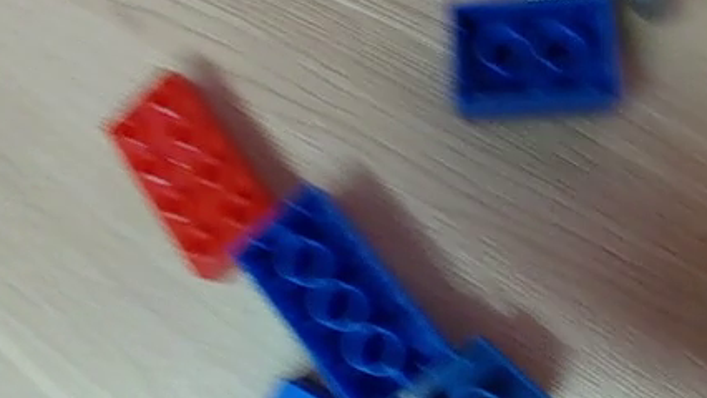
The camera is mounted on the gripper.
Which side of the long blue lego at (346,297), left or right from the camera's view, can a gripper come in from sideways with no risk of bumping the red lego at (191,174)?
Answer: right
Hit the red lego at (191,174) sideways toward the farthest side edge of the frame. Which way is that, left or right?
Answer: right
